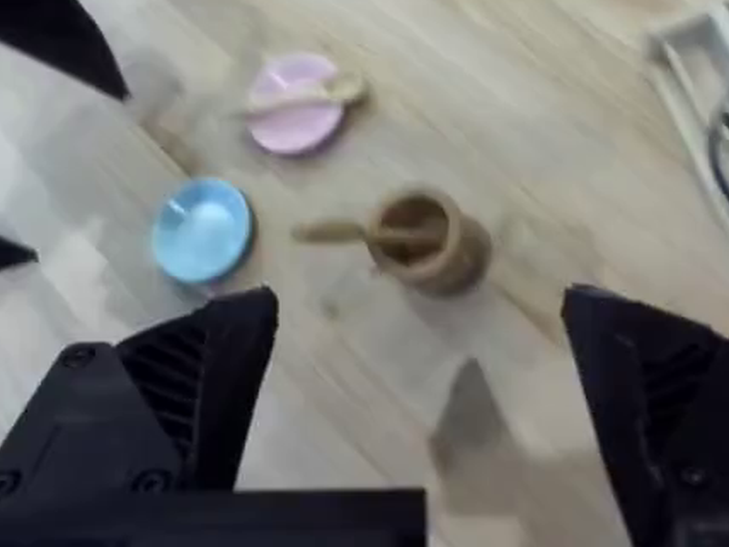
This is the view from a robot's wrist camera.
Judging by eye, pixel (292,297) is 44.3 centimeters from the camera.
The camera is separated from the pink plate at pixel (292,113) by 47.0 centimeters.
Relative to the camera, pixel (41,208) sits at a depth of 53.4 centimeters.
Of the container at pixel (426,239) and pixel (384,75), the more distant from the viewpoint is pixel (384,75).
Comparing the spoon at pixel (321,89) and pixel (596,474), the more distant object is the spoon at pixel (321,89).
Judging by eye, pixel (493,264) is 40.0 centimeters from the camera.
Relative to the camera, pixel (361,338) sits at a depth of 42.0 centimeters.
